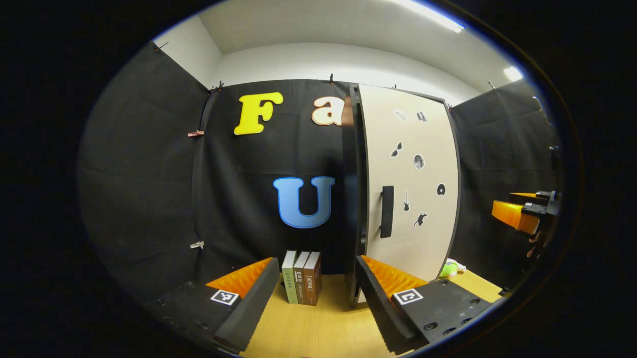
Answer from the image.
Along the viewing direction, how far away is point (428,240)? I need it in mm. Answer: In this image, the depth of point (428,240) is roughly 422 mm.
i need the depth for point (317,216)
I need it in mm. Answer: The z-distance from the camera to point (317,216) is 891 mm.
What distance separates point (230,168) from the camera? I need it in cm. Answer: Looking through the camera, point (230,168) is about 83.7 cm away.
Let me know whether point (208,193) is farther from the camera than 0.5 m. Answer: yep
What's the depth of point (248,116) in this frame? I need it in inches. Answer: Point (248,116) appears at a camera distance of 34.2 in.
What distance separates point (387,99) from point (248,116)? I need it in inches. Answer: In the real scene, point (387,99) and point (248,116) are separated by 31.5 in, point to point.
